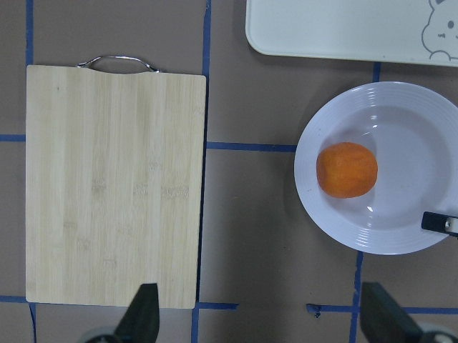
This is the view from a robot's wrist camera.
Check whether the orange at pixel (347, 168) lies right of the TCP.
yes

Along the gripper's axis, how far is the orange at pixel (347, 168) ahead of the jaws? No need to be exact. Tell me briefly.
The orange at pixel (347, 168): 27 cm.

